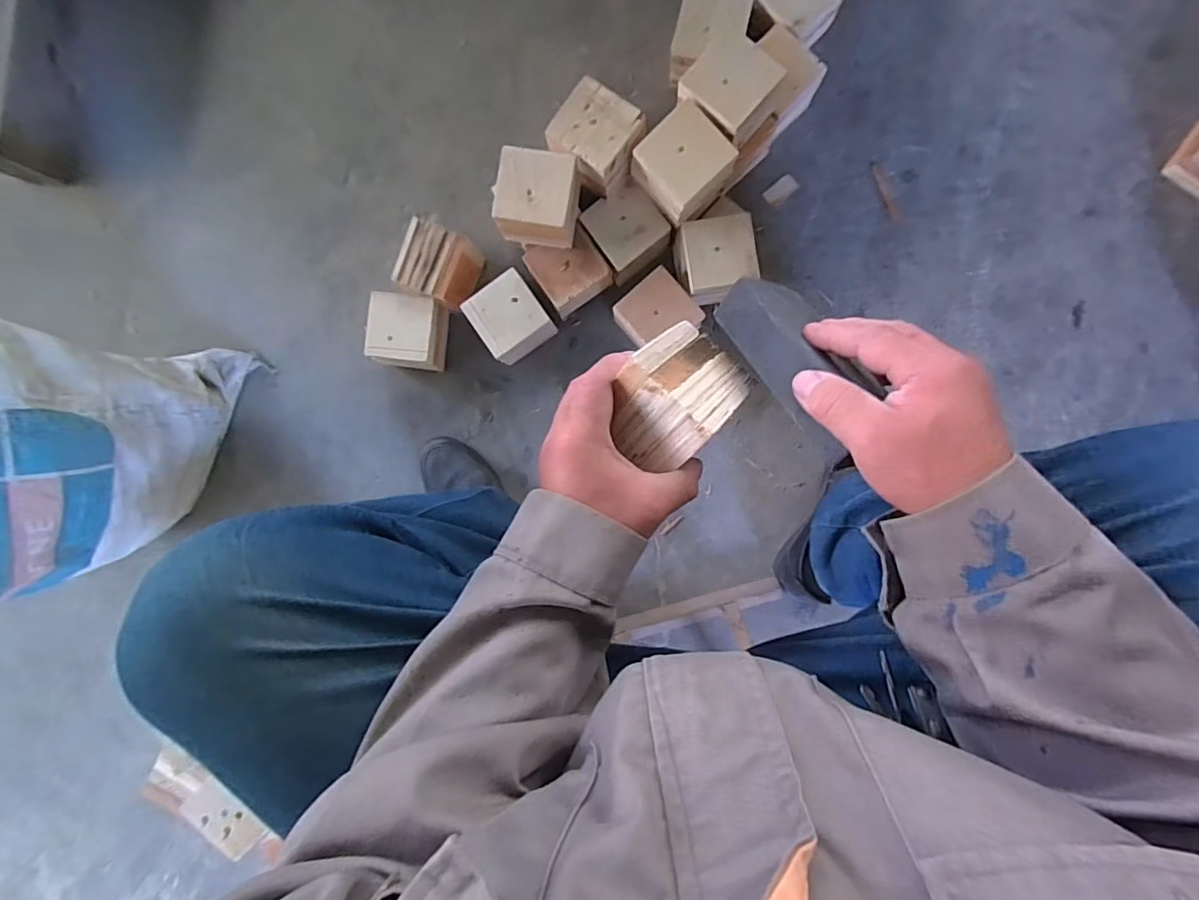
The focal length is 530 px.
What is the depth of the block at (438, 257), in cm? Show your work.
Edges: (401, 248), (479, 280)
Real size ≈ 12.5 cm
Size in the image = √((479 − 401)² + (280 − 248)²) = 84 px
Depth = focal length × real size / size in the image = 530 × 12.5 / 84 = 78.9 cm
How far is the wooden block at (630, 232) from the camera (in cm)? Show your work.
Edges: (599, 199), (645, 269)
Real size ≈ 11.7 cm
Size in the image = √((645 − 599)² + (269 − 199)²) = 84 px
Depth = focal length × real size / size in the image = 530 × 11.7 / 84 = 73.8 cm
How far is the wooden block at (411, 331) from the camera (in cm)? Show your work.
Edges: (364, 333), (448, 333)
Real size ≈ 12.2 cm
Size in the image = 448 − 364 = 84 px
Depth = focal length × real size / size in the image = 530 × 12.2 / 84 = 77.0 cm
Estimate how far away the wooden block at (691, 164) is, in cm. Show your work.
Edges: (648, 194), (719, 128)
Real size ≈ 12.1 cm
Size in the image = √((719 − 648)² + (194 − 128)²) = 97 px
Depth = focal length × real size / size in the image = 530 × 12.1 / 97 = 66.1 cm
